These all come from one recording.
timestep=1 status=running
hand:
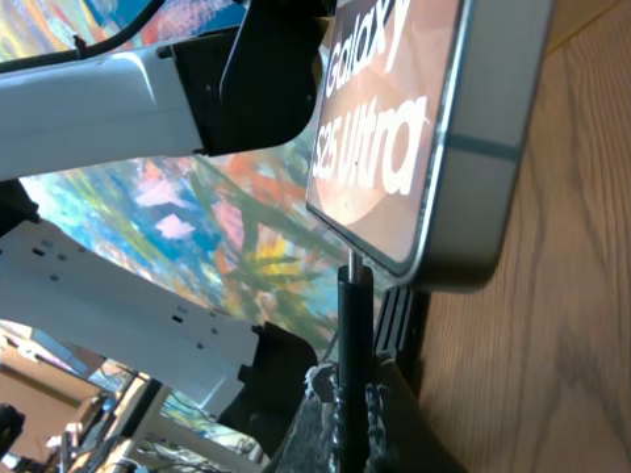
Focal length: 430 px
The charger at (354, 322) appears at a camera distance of nine centimetres.
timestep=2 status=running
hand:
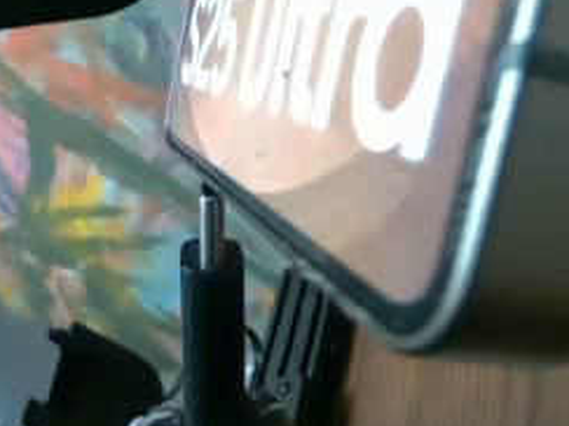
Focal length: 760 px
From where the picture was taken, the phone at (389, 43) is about four centimetres away.
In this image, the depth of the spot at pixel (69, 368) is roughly thirty-five centimetres.
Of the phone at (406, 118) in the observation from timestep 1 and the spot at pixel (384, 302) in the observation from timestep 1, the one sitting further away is the spot at pixel (384, 302) in the observation from timestep 1.
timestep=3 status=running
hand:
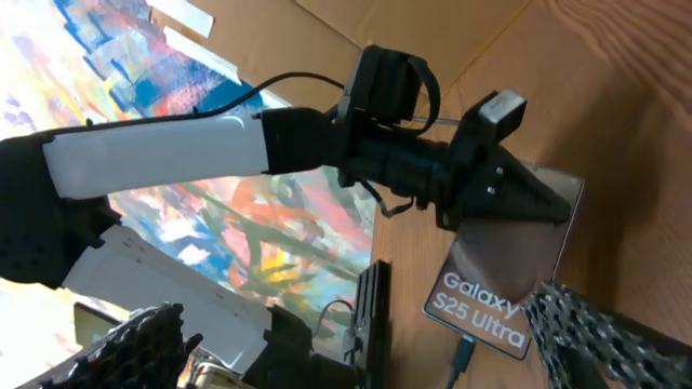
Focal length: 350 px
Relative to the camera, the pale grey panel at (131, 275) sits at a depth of thirty-two centimetres.
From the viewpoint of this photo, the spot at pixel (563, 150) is thirty-seven centimetres away.
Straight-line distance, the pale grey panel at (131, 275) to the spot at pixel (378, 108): twenty-eight centimetres.
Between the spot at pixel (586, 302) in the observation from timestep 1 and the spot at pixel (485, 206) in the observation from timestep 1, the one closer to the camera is the spot at pixel (485, 206) in the observation from timestep 1.
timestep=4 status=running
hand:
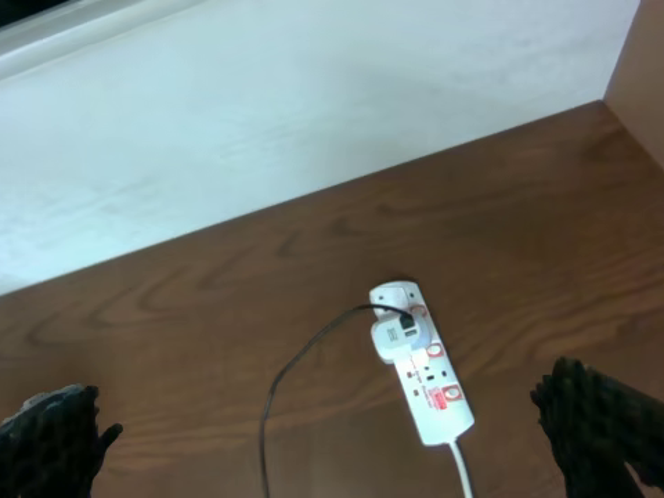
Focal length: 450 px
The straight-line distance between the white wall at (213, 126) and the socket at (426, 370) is forty-two centimetres.
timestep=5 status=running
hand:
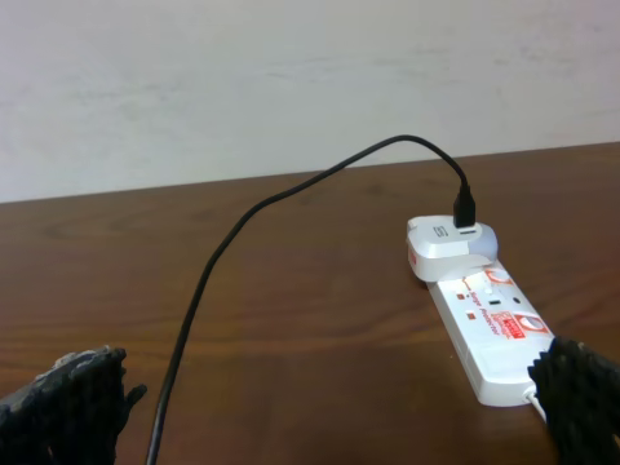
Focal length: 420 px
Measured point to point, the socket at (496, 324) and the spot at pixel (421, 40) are forty centimetres apart.
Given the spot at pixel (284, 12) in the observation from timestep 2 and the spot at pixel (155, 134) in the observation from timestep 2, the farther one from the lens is the spot at pixel (155, 134) in the observation from timestep 2.
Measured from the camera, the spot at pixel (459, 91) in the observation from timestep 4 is sixty-six centimetres away.
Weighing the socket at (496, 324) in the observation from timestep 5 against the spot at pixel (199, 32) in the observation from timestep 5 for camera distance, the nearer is the socket at (496, 324) in the observation from timestep 5.
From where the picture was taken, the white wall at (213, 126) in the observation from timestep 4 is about fifty-nine centimetres away.
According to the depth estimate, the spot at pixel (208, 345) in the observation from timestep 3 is thirty-five centimetres from the camera.
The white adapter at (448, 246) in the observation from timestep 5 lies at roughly thirty-three centimetres from the camera.
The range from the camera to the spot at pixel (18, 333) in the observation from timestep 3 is one hundred sixty-one centimetres.
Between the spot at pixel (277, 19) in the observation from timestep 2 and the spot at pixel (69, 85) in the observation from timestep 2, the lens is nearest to the spot at pixel (277, 19) in the observation from timestep 2.
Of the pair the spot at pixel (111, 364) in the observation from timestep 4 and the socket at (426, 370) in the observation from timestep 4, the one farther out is the spot at pixel (111, 364) in the observation from timestep 4.
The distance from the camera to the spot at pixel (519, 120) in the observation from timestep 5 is sixty centimetres.
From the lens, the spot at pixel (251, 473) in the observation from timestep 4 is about fifty-six centimetres away.
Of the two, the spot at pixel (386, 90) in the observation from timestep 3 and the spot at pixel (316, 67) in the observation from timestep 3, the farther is the spot at pixel (316, 67) in the observation from timestep 3.
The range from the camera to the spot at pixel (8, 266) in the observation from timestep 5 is forty-eight centimetres.
